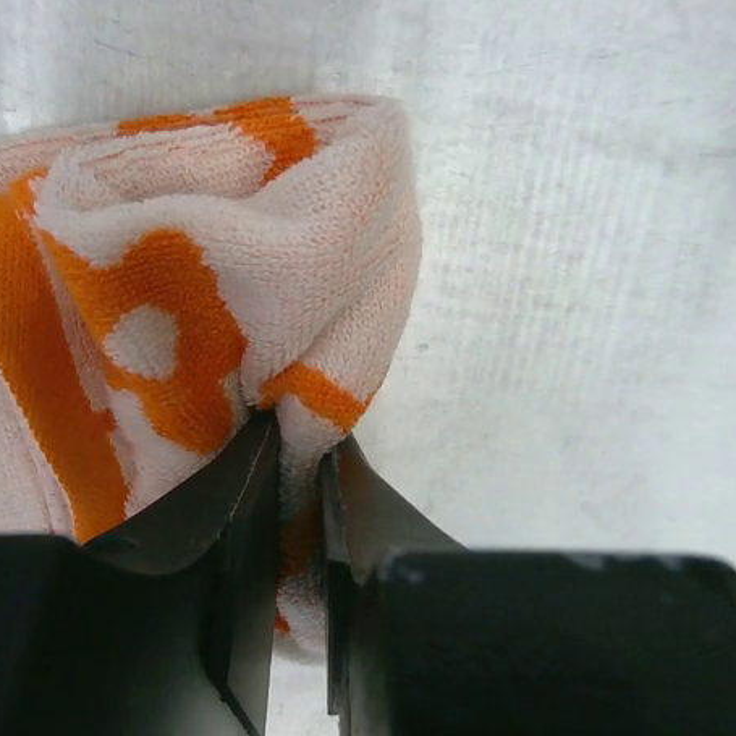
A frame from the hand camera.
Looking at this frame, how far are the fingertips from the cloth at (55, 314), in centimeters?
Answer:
5.9cm
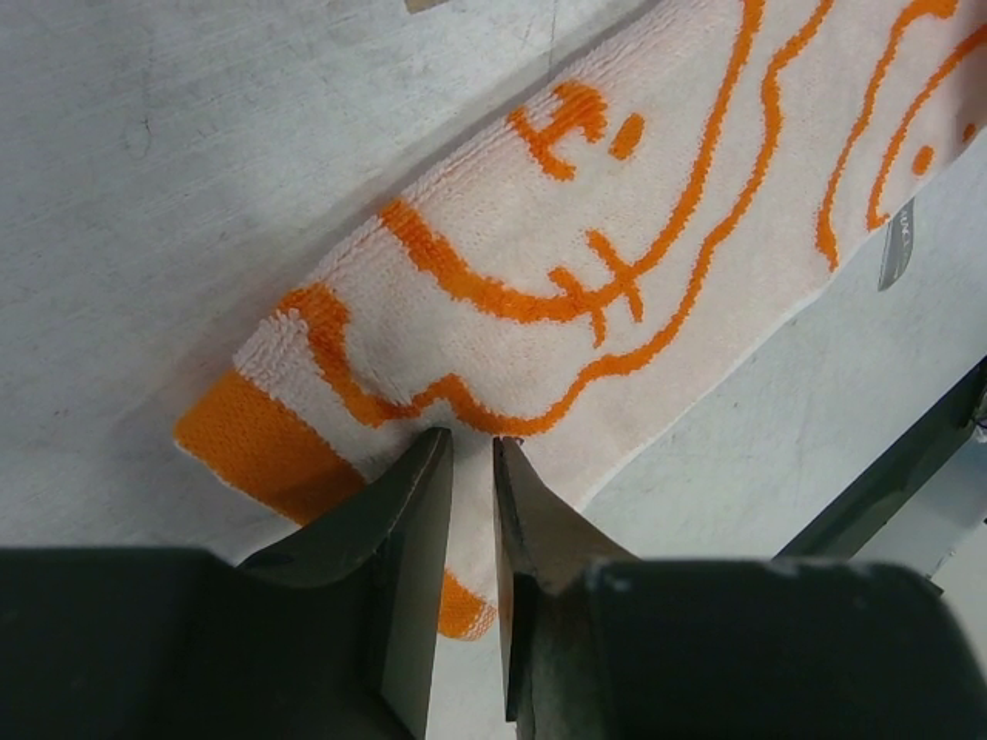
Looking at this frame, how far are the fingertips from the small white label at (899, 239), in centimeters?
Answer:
23.3cm
